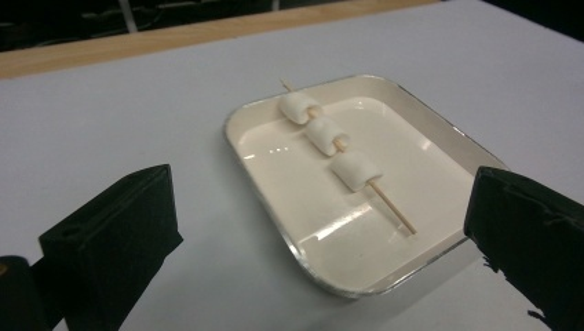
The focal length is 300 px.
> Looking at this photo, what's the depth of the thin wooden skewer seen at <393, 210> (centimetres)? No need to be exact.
18 cm
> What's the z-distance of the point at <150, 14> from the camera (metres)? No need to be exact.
1.58 m
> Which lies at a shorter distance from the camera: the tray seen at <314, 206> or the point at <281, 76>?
The tray seen at <314, 206>
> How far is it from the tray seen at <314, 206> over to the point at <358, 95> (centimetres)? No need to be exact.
12 cm
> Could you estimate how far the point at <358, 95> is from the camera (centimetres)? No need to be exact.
25 cm
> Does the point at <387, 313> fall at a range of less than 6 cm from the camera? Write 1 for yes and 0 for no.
0
